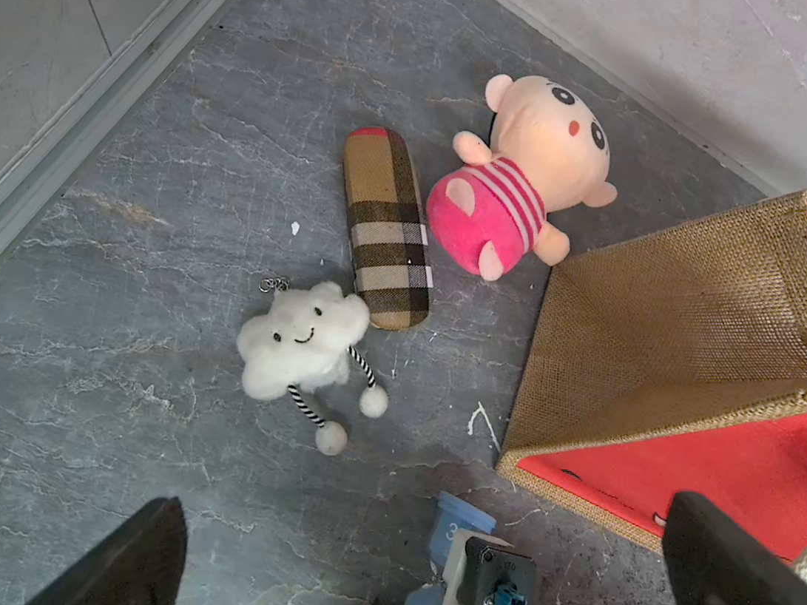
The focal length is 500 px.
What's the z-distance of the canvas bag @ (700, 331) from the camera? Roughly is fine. 0.31 m.
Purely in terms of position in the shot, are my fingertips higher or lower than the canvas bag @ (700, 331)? Lower.
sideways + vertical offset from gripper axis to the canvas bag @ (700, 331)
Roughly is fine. Right by 0.17 m; down by 0.09 m.
